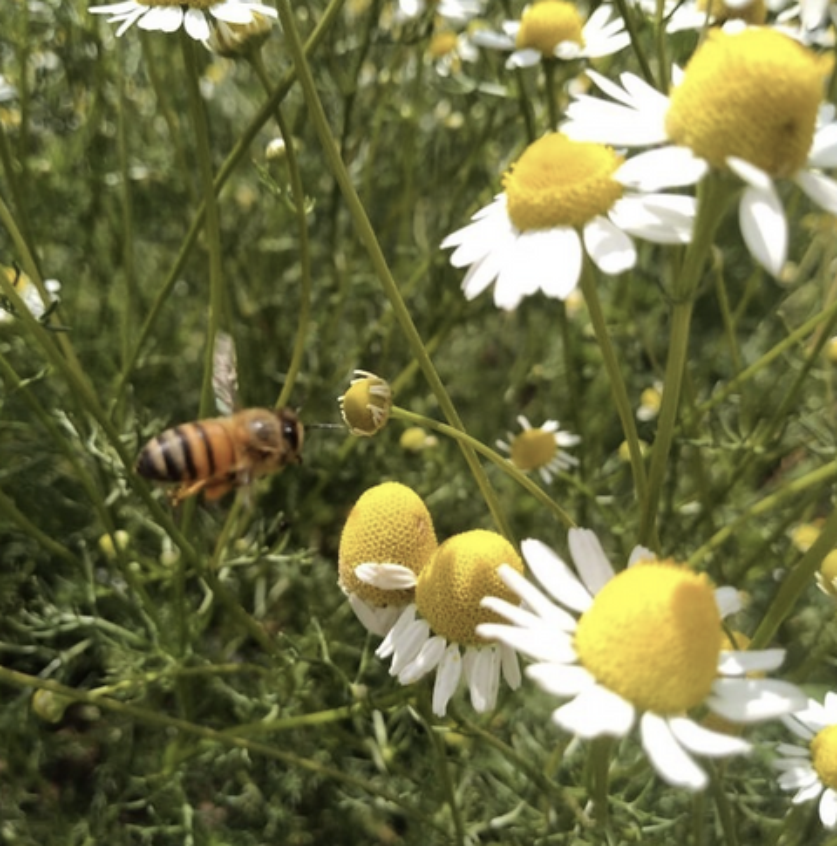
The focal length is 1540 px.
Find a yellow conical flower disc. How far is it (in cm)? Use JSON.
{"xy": [750, 100], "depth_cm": 8.8}
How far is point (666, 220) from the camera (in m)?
0.09
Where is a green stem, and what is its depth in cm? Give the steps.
Pixel: (680, 337)
Edge pixels: (642, 543), (712, 173)
Span in pixels = √((712 − 642)² + (543 − 173)²) = 377 px
Real span ≈ 2.3 cm
Distance from the camera = focal length × real span ÷ span in pixels = 1540 × 2.3 ÷ 377 = 9.4 cm
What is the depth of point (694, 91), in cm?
9.1
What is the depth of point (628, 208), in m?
0.10
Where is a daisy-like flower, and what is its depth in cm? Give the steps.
Pixel: (639, 654)
Edge pixels: (503, 571), (782, 714)
Span in pixels = √((782 − 503)² + (714 − 571)²) = 314 px
Real span ≈ 1.8 cm
Distance from the camera = focal length × real span ÷ span in pixels = 1540 × 1.8 ÷ 314 = 8.8 cm
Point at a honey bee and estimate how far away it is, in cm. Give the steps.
Pixel: (224, 450)
Edge pixels: (136, 471), (304, 433)
Span in pixels = √((304 − 136)² + (471 − 433)²) = 172 px
Real span ≈ 1.5 cm
Distance from the camera = focal length × real span ÷ span in pixels = 1540 × 1.5 ÷ 172 = 13.4 cm
